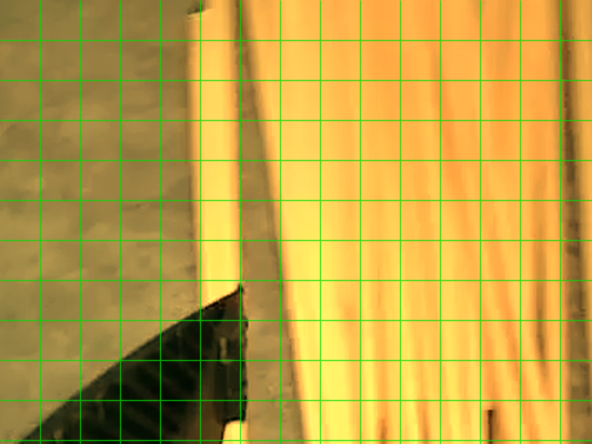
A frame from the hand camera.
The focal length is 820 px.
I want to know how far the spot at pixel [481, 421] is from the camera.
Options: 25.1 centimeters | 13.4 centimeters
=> 25.1 centimeters
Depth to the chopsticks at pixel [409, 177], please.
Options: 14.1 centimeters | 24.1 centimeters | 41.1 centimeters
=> 24.1 centimeters
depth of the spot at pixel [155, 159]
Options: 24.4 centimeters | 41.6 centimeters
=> 24.4 centimeters
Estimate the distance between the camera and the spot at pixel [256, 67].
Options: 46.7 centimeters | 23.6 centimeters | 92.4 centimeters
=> 23.6 centimeters
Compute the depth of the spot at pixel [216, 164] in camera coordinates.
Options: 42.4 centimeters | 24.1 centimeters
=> 24.1 centimeters
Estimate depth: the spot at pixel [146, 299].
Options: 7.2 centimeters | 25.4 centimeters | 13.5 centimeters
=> 25.4 centimeters
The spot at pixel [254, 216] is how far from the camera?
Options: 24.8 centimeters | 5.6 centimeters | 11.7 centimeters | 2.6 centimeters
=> 24.8 centimeters
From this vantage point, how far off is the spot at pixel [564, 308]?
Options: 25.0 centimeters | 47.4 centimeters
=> 25.0 centimeters
